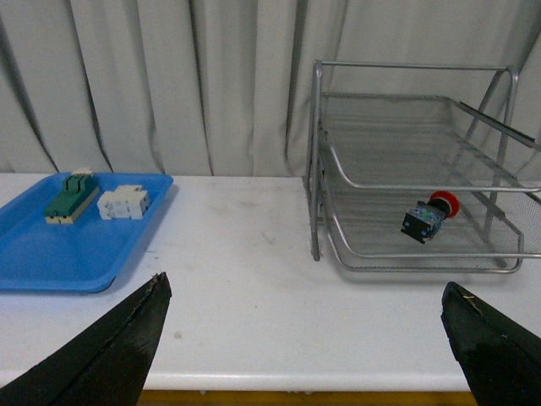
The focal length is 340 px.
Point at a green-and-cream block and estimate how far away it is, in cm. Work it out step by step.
Position in the image: (70, 197)
Endpoints: (50, 224), (91, 174)
Span in the image = √((91 − 50)² + (224 − 174)²) = 65 px
Real span ≈ 12.4 cm
Depth = focal length × real span / span in the image = 340 × 12.4 / 65 = 64.9 cm
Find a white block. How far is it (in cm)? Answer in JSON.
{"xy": [122, 204], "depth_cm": 58.8}
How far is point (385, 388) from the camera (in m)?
0.35
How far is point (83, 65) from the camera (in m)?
0.61
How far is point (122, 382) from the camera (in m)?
0.08
